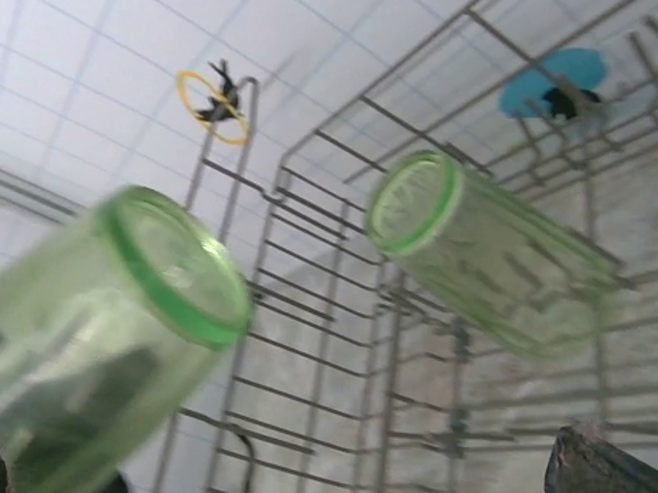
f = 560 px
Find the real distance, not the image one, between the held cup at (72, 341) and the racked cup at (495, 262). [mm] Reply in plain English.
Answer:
Measured in 3D, the distance from the held cup at (72, 341) to the racked cup at (495, 262) is 218mm.
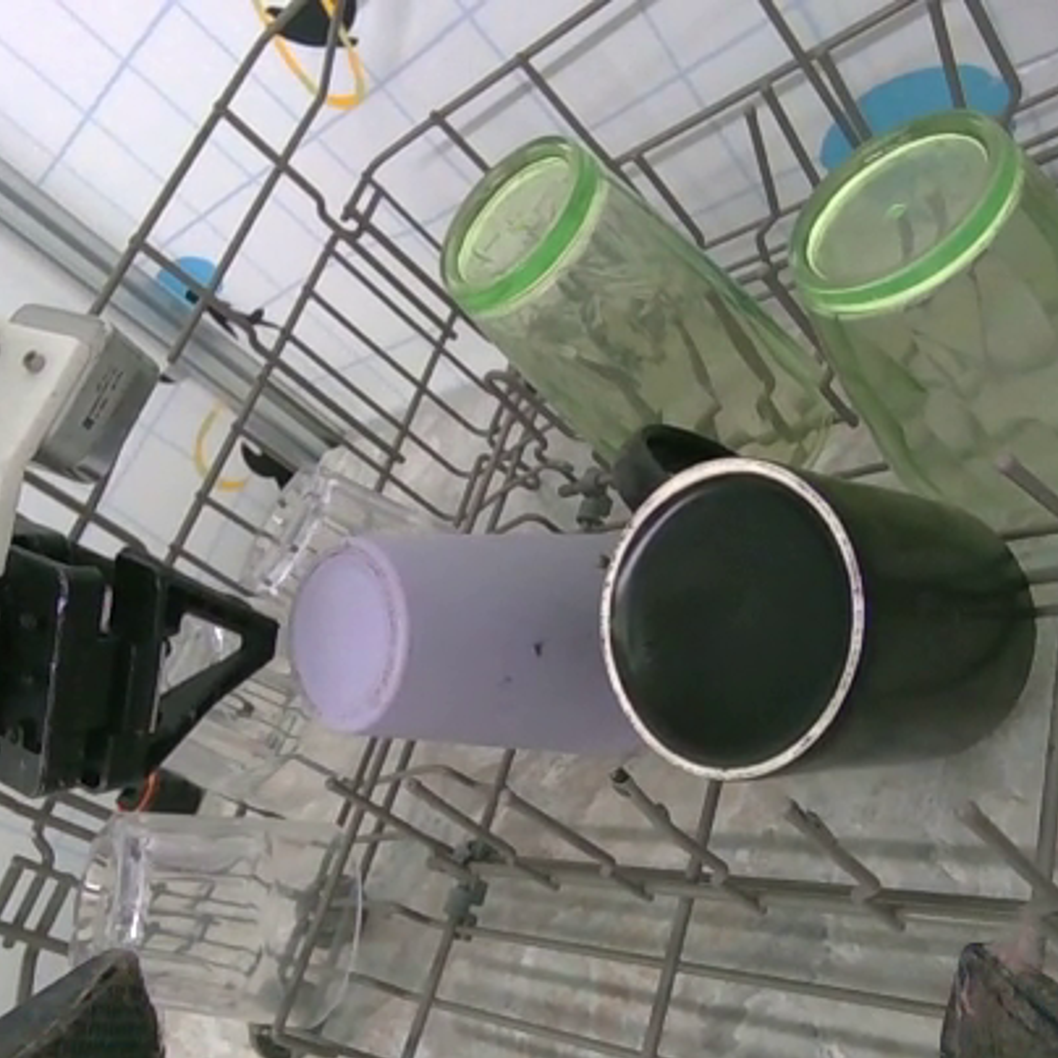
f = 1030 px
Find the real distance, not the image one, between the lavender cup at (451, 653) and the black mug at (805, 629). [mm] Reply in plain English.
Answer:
Measured in 3D, the distance from the lavender cup at (451, 653) to the black mug at (805, 629) is 111mm.
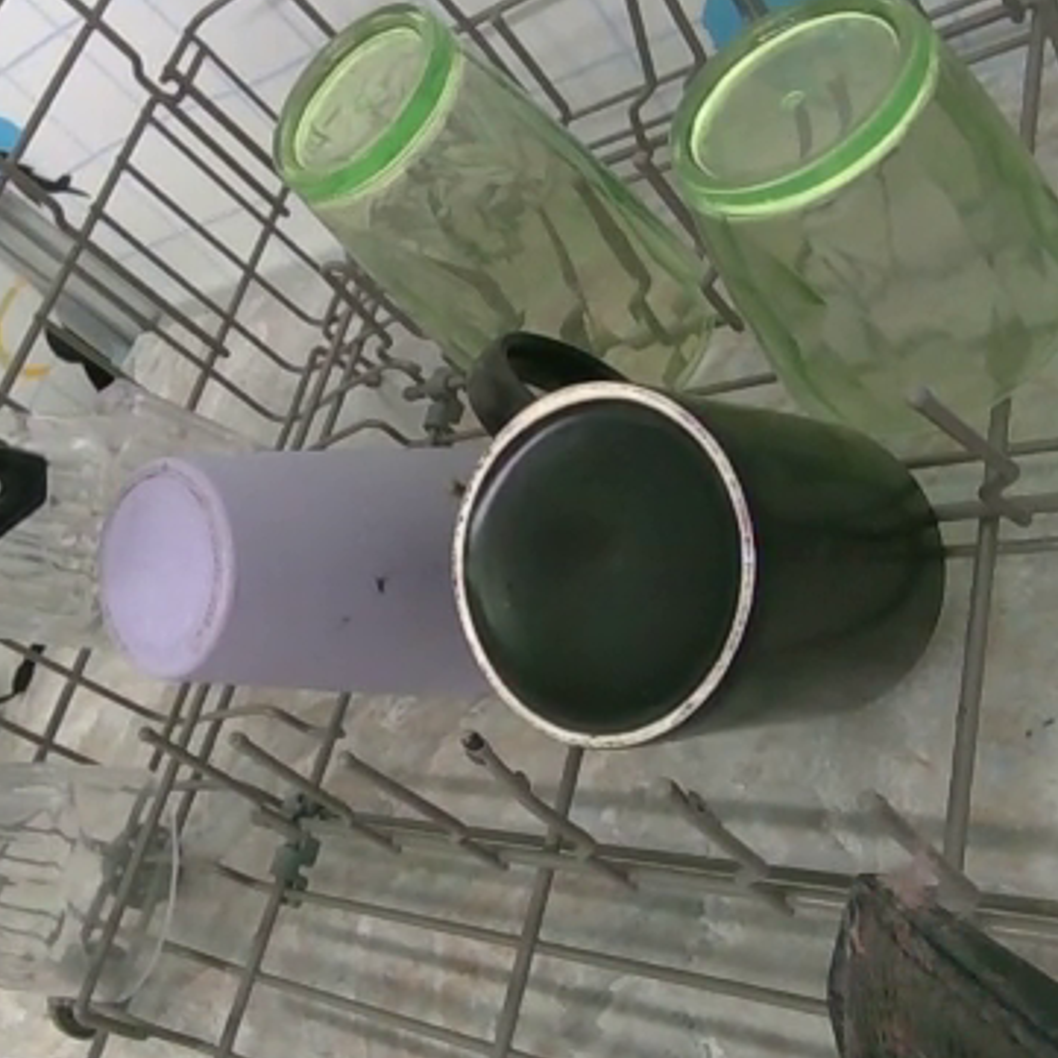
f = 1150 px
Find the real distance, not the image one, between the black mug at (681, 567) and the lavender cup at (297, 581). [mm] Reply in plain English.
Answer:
Measured in 3D, the distance from the black mug at (681, 567) to the lavender cup at (297, 581) is 109mm.
